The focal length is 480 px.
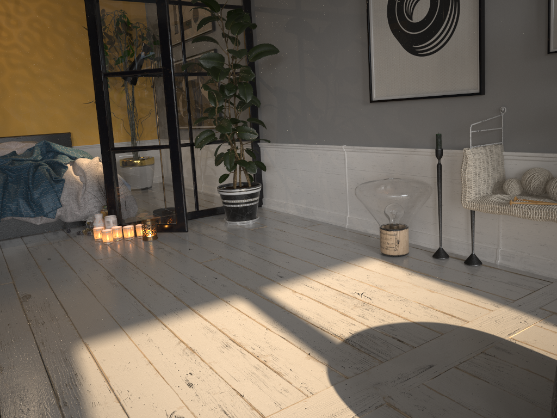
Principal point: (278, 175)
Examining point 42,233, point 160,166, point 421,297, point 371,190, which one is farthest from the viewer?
point 42,233

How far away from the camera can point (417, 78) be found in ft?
9.22

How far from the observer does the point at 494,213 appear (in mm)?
2189

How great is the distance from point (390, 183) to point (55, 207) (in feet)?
8.66

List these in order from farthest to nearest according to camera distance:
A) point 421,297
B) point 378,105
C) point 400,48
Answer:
point 378,105
point 400,48
point 421,297

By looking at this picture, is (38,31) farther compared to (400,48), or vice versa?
(38,31)

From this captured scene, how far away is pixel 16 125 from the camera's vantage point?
5.66m

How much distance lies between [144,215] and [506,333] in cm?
267

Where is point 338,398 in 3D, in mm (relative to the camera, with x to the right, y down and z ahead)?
(179, 667, 1442)

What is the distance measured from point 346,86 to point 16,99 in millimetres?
4223

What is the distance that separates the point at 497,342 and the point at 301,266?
3.86 feet

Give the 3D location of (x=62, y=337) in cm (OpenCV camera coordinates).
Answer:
(-89, 66, 198)

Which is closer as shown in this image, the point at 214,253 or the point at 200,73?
the point at 214,253

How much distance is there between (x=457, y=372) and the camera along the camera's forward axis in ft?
5.08

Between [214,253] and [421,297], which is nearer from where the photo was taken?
[421,297]

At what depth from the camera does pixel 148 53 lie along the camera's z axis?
3486mm

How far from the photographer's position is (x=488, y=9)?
242 cm

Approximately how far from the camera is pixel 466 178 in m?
2.28

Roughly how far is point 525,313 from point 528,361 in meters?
0.39

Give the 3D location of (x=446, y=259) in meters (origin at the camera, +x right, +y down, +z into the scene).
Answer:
(0.93, 0.46, 2.66)

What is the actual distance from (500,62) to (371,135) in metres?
0.99

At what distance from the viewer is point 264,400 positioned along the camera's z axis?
146 cm

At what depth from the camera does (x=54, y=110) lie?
5.87 metres
